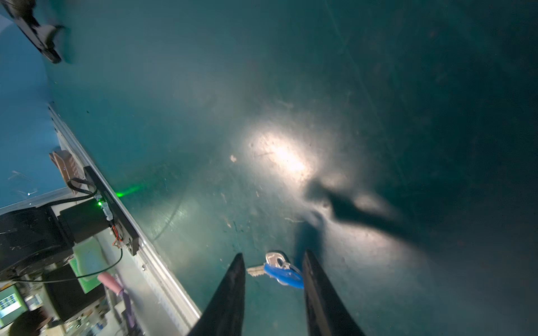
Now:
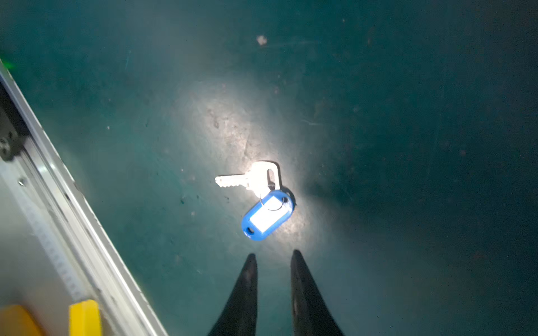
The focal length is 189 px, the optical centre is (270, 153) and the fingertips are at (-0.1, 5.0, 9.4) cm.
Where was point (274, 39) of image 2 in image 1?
[241, 157]
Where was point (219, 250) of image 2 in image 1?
[265, 324]
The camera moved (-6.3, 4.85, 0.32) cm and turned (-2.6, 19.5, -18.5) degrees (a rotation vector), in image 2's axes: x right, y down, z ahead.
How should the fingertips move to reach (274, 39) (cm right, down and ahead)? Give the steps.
Same point in image 1: (241, 157)
Lens distortion: small
Corrected for the turn = (241, 157) rotated by (2.6, -19.5, 18.5) degrees = (171, 127)
Parallax in x = 171 − 274 = -103 px
Pixels from centre = 171 − 270 = -99 px
Depth = (focal length × move right − pixels from centre × move ahead) ÷ parallax = (189 × (-6.3) − (-99) × 0.32) ÷ (-103) = (-1190.7 − (-31.68)) ÷ (-103) = -1159.02 ÷ (-103) = 11.3 cm
Right of the camera ≈ 0.2 cm
Down from the camera ≈ -6.4 cm
Offset = (right, down, depth) − fingertips = (0.2, -6.4, 11.3) − (-0.1, 5.0, 9.4) = (0.3, -11.4, 1.9) cm
Would closing now pinch that exact spot? no
